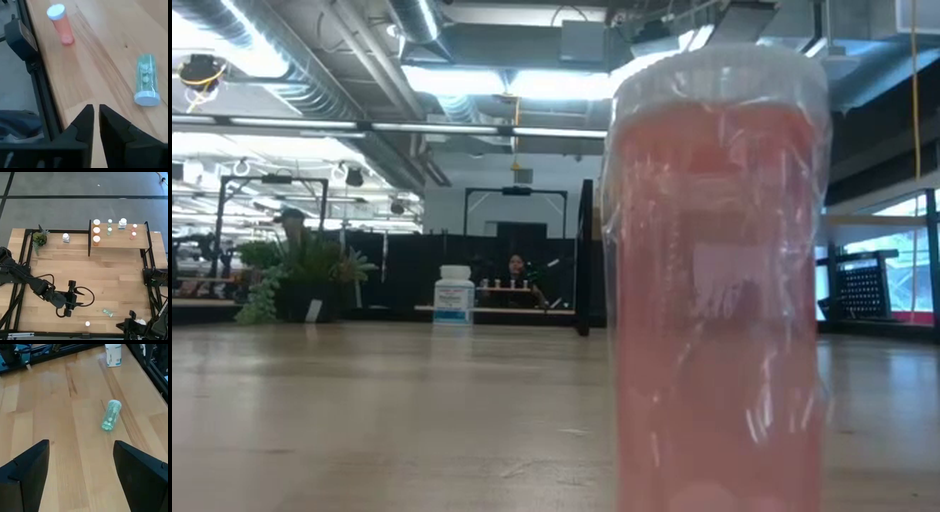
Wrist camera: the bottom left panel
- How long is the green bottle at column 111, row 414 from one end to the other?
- 64 mm
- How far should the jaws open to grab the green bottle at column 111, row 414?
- 26 mm
